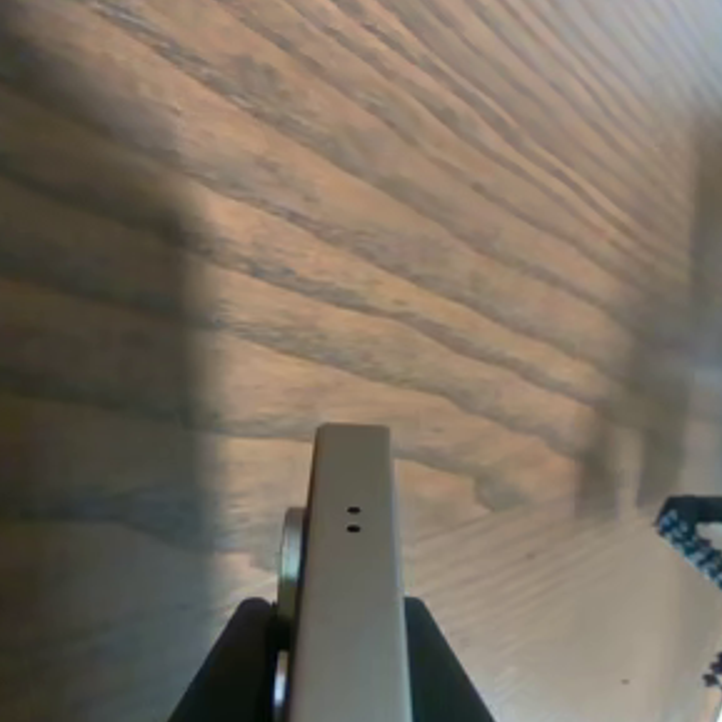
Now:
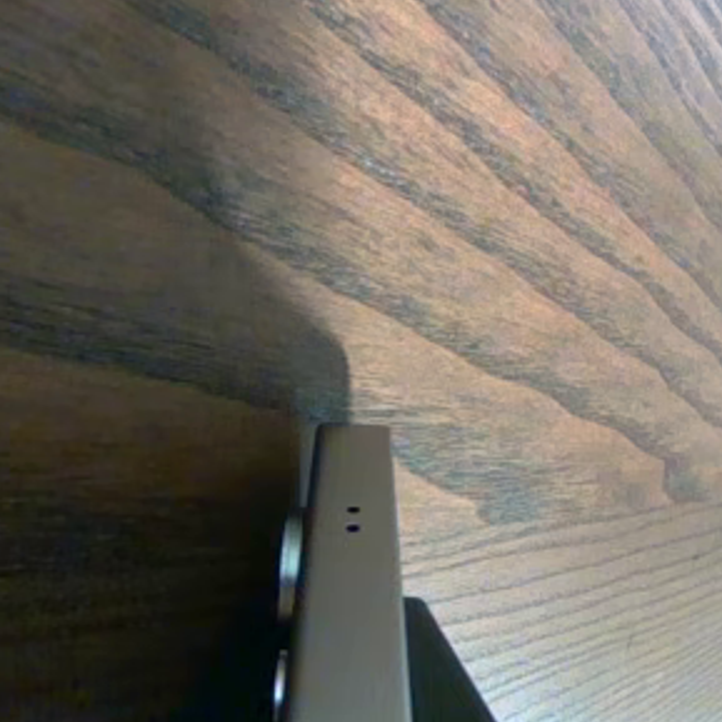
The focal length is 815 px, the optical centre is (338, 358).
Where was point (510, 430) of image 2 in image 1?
[279, 484]
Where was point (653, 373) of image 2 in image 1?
[440, 400]
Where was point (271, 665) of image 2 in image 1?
on the gripper
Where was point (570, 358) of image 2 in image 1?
[337, 405]
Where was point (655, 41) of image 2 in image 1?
[377, 106]
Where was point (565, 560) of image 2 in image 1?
hidden
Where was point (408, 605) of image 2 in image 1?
on the gripper
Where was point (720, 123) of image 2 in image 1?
[471, 164]
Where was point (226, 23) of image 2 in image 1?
out of view
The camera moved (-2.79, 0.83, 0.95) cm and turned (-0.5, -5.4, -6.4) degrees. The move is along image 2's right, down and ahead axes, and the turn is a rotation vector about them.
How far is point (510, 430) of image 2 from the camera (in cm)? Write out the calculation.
Same point in image 1: (279, 484)
Lens distortion: small
Corrected for the turn = (279, 484) rotated by (0.5, 5.4, 6.4) degrees = (343, 473)
Parallax in x = 343 − 510 = -167 px
Pixels from centre = 343 − 338 = 5 px
Depth = (focal length × move right − pixels from centre × move ahead) ÷ parallax = (815 × (-2.79) − 5 × 0.95) ÷ (-167) = (-2273.85 − 4.75) ÷ (-167) = -2278.6 ÷ (-167) = 13.6 cm
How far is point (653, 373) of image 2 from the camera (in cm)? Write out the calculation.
Same point in image 1: (440, 400)
Lens distortion: small
Corrected for the turn = (440, 400) rotated by (0.5, 5.4, 6.4) degrees = (514, 409)
Parallax in x = 514 − 653 = -139 px
Pixels from centre = 514 − 338 = 176 px
Depth = (focal length × move right − pixels from centre × move ahead) ÷ parallax = (815 × (-2.79) − 176 × 0.95) ÷ (-139) = (-2273.85 − 167.2) ÷ (-139) = -2441.05 ÷ (-139) = 17.6 cm
